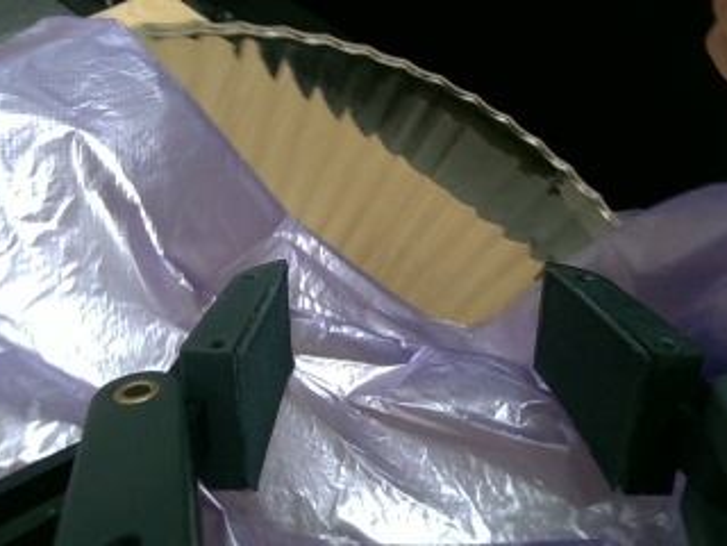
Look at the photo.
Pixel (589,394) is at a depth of 8.2 cm.
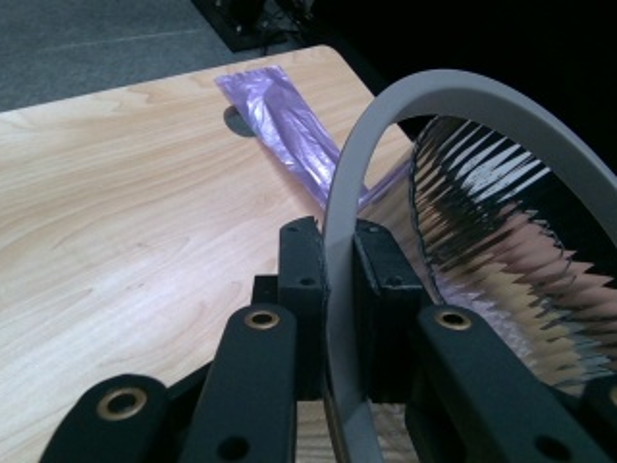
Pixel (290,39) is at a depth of 172.6 cm.
